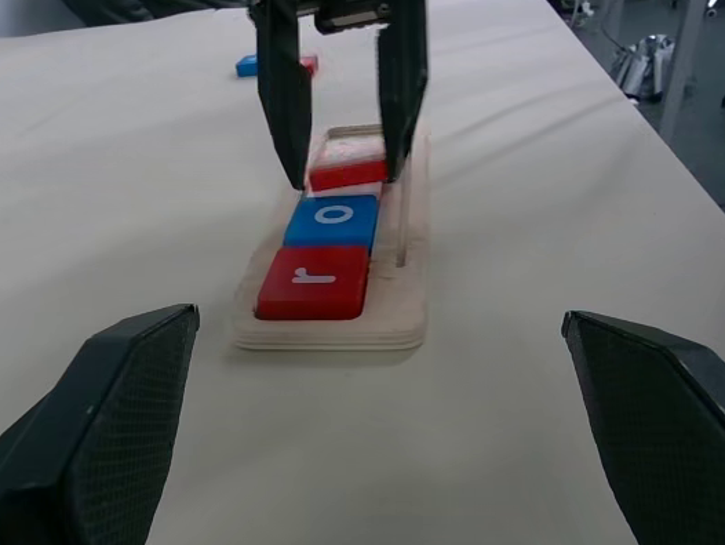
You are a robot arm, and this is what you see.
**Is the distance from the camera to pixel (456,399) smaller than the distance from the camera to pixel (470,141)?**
Yep

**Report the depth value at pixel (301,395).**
0.165 m

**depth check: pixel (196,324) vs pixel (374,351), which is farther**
Pixel (374,351)

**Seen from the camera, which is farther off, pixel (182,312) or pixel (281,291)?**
Pixel (281,291)

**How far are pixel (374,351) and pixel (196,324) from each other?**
0.080 m

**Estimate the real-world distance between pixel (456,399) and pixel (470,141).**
0.188 m

